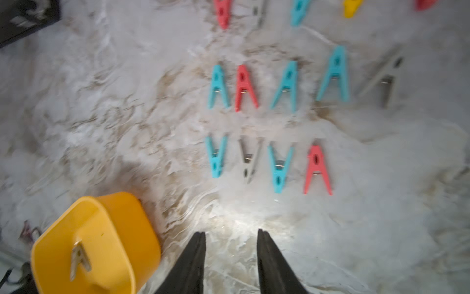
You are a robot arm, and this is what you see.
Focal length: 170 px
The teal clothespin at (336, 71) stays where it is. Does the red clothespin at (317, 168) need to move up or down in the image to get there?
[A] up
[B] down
A
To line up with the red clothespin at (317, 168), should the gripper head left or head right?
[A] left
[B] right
B
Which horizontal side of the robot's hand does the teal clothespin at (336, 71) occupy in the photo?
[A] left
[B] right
B
